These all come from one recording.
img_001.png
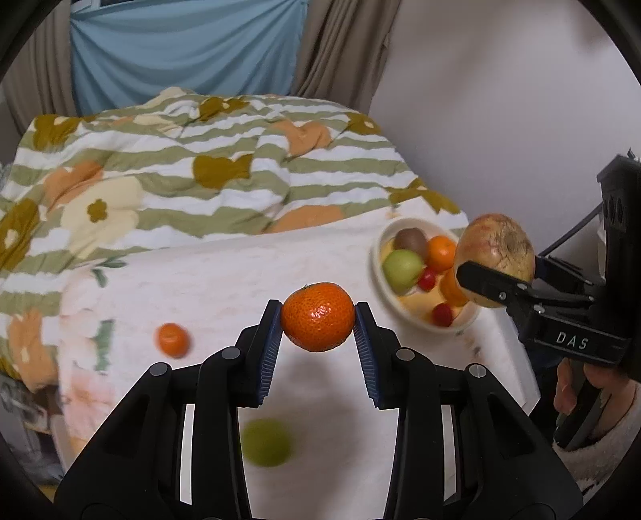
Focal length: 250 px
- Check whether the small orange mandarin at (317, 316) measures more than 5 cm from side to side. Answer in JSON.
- {"answer": false}
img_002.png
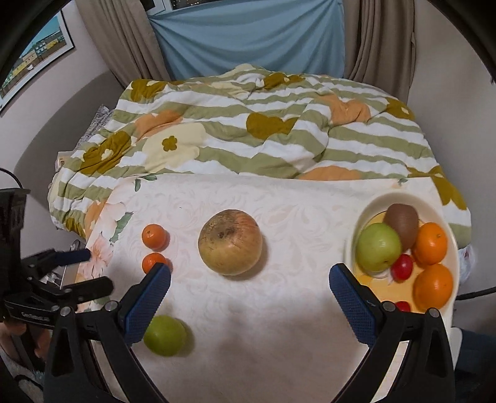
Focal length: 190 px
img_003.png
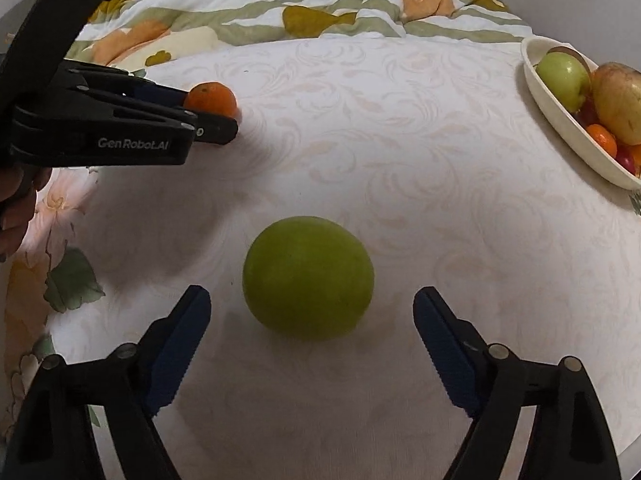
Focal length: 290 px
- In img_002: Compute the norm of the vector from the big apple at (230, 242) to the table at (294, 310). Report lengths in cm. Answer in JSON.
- {"answer_cm": 10.9}
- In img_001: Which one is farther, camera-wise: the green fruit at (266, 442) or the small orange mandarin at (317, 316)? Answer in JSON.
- {"answer": "green fruit"}
